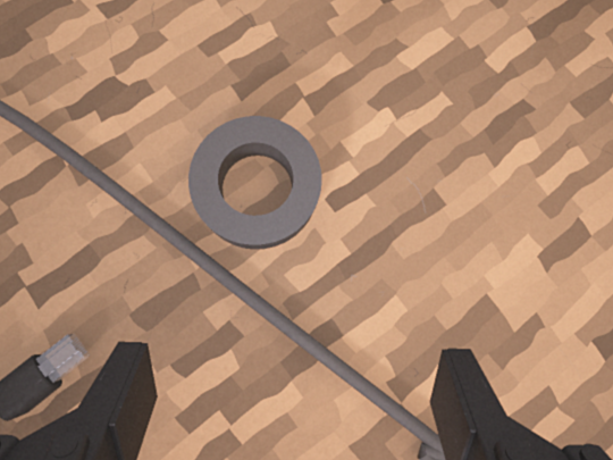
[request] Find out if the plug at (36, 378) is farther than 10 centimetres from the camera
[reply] Yes.
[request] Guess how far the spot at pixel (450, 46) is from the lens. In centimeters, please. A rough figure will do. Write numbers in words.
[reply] Twenty-three centimetres.
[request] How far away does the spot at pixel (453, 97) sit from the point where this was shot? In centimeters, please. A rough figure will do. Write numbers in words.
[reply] Twenty-two centimetres.
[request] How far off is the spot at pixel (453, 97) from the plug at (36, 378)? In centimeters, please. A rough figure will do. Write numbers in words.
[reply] Twenty-two centimetres.
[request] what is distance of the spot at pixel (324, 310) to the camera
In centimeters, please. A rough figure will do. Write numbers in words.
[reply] Twenty-one centimetres.
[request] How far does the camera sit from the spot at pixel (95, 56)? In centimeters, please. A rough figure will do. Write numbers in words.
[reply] Twenty-two centimetres.
